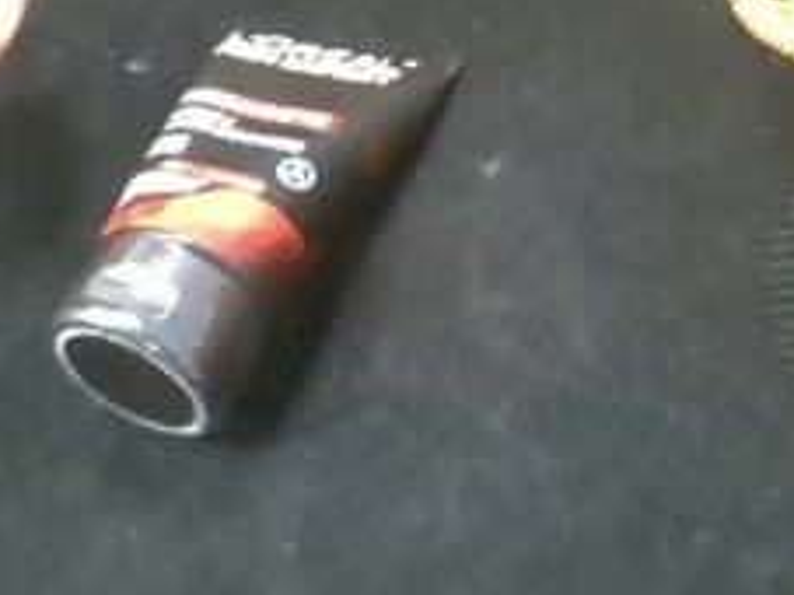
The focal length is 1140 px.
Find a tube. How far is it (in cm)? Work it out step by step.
Pixel: (302, 117)
Opposite edges: (105, 405), (350, 51)
Size in pixels = √((350 − 105)² + (405 − 51)²) = 431 px
Real size ≈ 12.1 cm
Distance = focal length × real size ÷ size in pixels = 1140 × 12.1 ÷ 431 = 32.0 cm
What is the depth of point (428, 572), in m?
0.263
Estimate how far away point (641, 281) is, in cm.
27.8
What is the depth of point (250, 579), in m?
0.274
